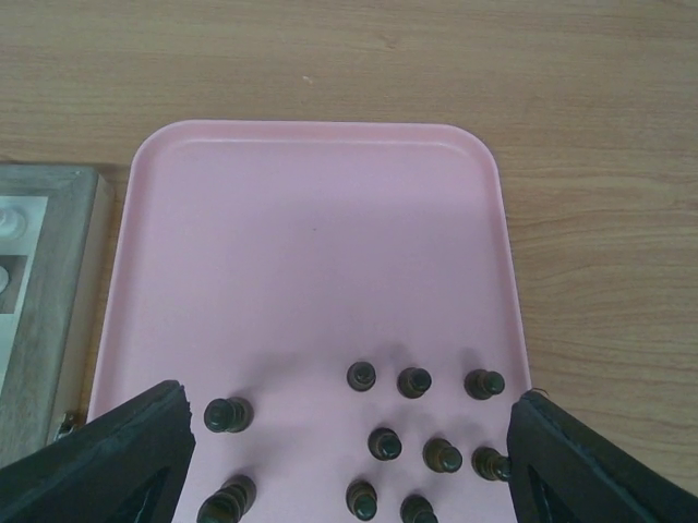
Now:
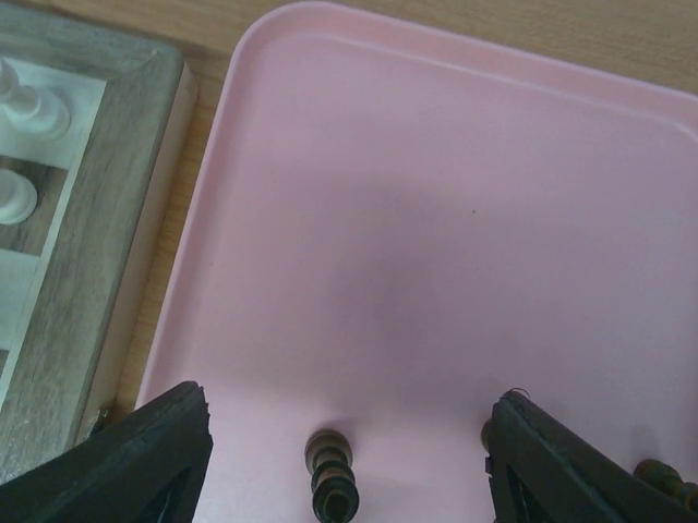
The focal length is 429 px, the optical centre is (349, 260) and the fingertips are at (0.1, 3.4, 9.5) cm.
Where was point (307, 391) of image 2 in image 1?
[215, 373]
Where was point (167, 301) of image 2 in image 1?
[105, 329]
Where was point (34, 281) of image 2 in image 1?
[10, 329]
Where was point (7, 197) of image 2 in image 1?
out of view
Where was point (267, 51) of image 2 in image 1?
[157, 158]
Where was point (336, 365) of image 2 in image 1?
[234, 351]
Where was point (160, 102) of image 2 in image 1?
[85, 202]
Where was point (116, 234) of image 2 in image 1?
[64, 288]
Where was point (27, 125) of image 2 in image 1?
out of view
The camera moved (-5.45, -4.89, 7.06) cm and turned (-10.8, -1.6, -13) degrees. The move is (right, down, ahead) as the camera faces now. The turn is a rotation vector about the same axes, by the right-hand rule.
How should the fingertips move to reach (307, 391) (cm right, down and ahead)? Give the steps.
In image 1: (215, 373)
Lens distortion: small
With the camera's turn undone = (215, 373) rotated by (10.8, 1.6, 13) degrees = (219, 259)
Shift in y = 259 - 391 = -132 px
Pixels from centre = 259 - 260 = -1 px
Depth = (focal length · move down - pixels from centre · move ahead) / shift = (429 · (-4.89) - (-1) · 7.06) / (-132) = (-2097.81 - (-7.06)) / (-132) = -2090.75 / (-132) = 15.8 cm
Right of the camera = (x - centre x) · depth / focal length = (307 - 349) · 15.8 / 429 = -1.5 cm
Down from the camera = (y - centre y) · depth / focal length = (391 - 260) · 15.8 / 429 = 4.8 cm
Offset = (right, down, depth) - fingertips = (-1.5, 4.8, 15.8) - (0.1, 3.4, 9.5) = (-1.6, 1.4, 6.3) cm
Between the fingers? no
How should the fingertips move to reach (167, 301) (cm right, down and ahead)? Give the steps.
In image 1: (105, 329)
Lens distortion: small
With the camera's turn undone = (105, 329) rotated by (10.8, 1.6, 13) degrees = (121, 194)
Shift in y = 194 - 301 = -107 px
Pixels from centre = 194 - 260 = -66 px
Depth = (focal length · move down - pixels from centre · move ahead) / shift = (429 · (-4.89) - (-66) · 7.06) / (-107) = (-2097.81 - (-465.96)) / (-107) = -1631.85 / (-107) = 15.3 cm
Right of the camera = (x - centre x) · depth / focal length = (167 - 349) · 15.3 / 429 = -6.5 cm
Down from the camera = (y - centre y) · depth / focal length = (301 - 260) · 15.3 / 429 = 1.5 cm
Offset = (right, down, depth) - fingertips = (-6.5, 1.5, 15.3) - (0.1, 3.4, 9.5) = (-6.6, -1.9, 5.8) cm
Between the fingers? no
